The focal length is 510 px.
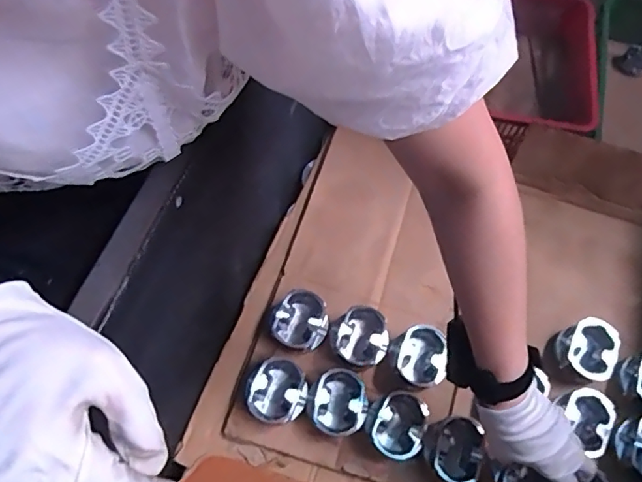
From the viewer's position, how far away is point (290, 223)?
29.83 inches

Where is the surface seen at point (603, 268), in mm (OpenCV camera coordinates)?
(427, 42, 754)

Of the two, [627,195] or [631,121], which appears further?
[631,121]

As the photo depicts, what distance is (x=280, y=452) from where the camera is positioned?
0.619 metres

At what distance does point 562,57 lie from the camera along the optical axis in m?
1.164

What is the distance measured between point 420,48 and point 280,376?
1.621 feet

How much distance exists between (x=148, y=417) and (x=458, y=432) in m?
0.447

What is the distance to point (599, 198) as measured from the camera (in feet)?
2.532

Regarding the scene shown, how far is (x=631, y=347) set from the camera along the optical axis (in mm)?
706

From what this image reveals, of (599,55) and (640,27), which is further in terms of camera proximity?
(640,27)

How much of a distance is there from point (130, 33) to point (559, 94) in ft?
3.853

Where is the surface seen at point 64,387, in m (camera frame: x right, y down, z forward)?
(-0.129, 0.074, 0.260)

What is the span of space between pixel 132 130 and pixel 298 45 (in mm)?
113

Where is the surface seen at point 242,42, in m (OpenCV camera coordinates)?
(-0.039, -0.099, 0.256)

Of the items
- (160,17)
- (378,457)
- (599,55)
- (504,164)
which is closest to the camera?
(160,17)

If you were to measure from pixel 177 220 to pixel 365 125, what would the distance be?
169 mm

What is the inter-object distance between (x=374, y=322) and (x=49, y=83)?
49.8 cm

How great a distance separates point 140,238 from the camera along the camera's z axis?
34.2 centimetres

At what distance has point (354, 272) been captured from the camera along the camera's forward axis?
2.397 feet

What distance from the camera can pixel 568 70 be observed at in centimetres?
114.3

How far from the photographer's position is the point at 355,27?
0.205m

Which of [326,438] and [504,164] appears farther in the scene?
[326,438]

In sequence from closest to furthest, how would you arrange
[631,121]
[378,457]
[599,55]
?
1. [378,457]
2. [599,55]
3. [631,121]
